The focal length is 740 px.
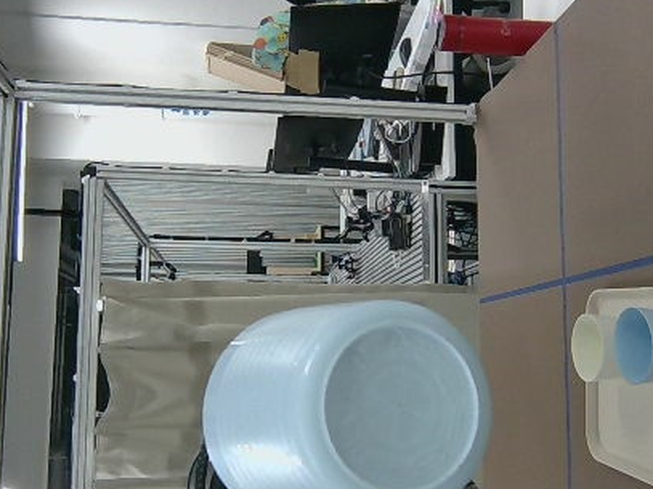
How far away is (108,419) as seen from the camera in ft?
6.286

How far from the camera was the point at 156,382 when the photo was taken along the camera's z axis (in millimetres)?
1944

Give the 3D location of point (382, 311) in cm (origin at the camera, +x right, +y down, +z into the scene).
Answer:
(1.8, 2.1, 23.2)

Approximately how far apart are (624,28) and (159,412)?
146.9 cm

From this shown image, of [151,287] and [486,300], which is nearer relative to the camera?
[486,300]

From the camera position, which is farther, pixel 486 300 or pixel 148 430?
pixel 148 430

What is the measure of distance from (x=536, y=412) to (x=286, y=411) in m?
1.016

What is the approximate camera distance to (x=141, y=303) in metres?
1.981

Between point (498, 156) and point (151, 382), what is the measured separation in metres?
1.091

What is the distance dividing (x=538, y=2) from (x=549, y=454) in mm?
875

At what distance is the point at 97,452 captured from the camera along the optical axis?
189.7cm

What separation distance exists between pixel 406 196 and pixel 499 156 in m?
0.915

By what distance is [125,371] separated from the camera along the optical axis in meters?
1.940

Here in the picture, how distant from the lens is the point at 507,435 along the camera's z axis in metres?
1.292

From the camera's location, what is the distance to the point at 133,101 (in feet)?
4.749

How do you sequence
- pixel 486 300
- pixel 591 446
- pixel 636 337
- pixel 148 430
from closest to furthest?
1. pixel 636 337
2. pixel 591 446
3. pixel 486 300
4. pixel 148 430

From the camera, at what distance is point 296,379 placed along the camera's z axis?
0.232m

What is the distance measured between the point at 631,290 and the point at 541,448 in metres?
0.374

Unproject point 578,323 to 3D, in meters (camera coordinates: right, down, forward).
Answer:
(0.287, 0.090, 0.836)

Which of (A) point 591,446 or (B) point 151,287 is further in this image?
(B) point 151,287

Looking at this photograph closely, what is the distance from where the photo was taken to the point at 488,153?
4.750ft

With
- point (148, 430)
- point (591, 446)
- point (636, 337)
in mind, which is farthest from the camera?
point (148, 430)

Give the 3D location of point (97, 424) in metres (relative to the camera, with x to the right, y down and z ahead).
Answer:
(-0.594, 0.466, 1.913)
